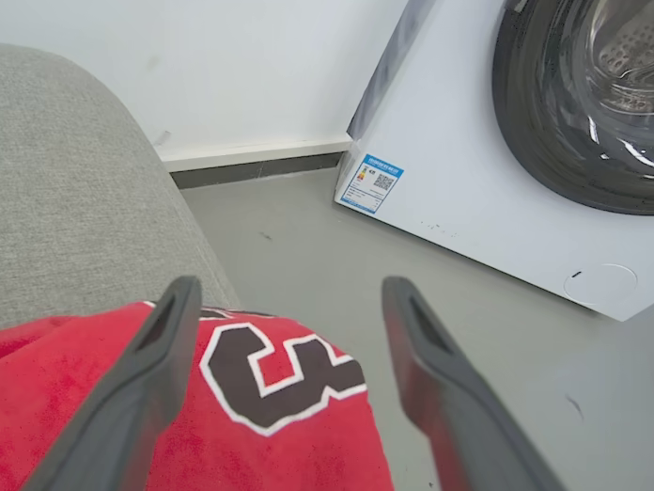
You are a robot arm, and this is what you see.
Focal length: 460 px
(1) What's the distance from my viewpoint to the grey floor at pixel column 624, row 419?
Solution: Roughly 0.859 m from the viewpoint.
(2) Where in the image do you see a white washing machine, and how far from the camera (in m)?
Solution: column 484, row 173, 0.746 m
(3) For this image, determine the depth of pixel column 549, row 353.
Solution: It's about 0.891 m away.
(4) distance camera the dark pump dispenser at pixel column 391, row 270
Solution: No dark pump dispenser in view, so I can't say.
